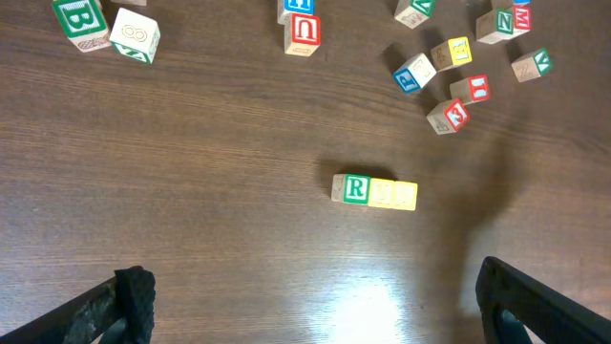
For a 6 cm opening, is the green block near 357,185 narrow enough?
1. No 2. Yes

2

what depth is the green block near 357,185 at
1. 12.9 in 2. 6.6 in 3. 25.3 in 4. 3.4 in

1

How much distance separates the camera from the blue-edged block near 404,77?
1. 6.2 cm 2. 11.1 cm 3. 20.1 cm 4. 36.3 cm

4

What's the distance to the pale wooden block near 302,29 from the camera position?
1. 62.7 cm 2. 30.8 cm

2

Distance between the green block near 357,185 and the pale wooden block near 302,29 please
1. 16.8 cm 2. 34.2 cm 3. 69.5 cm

1

